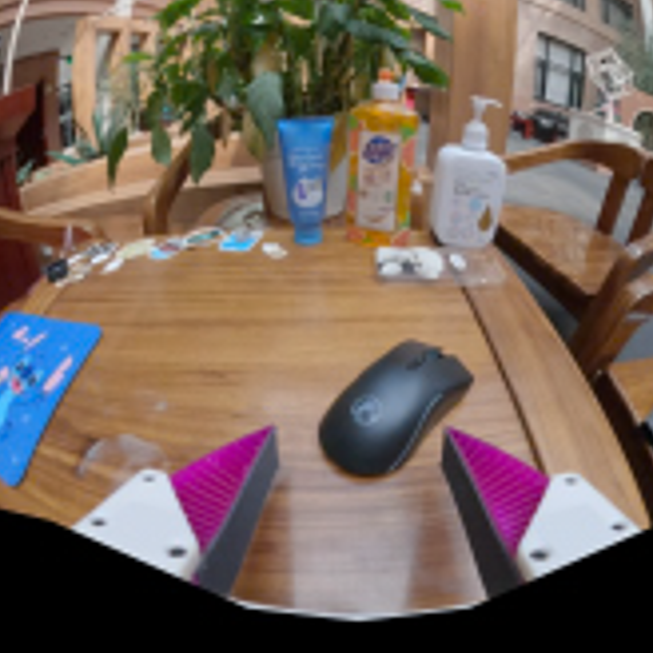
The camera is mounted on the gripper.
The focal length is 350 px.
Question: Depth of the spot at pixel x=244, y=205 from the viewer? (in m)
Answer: about 1.057 m

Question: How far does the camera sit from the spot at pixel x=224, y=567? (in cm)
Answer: about 8.2 cm

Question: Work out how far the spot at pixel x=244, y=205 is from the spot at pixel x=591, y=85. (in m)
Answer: about 7.596 m

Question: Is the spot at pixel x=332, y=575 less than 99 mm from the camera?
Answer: no

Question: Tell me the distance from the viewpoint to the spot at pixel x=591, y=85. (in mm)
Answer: about 4017 mm

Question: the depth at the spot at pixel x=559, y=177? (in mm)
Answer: about 3063 mm

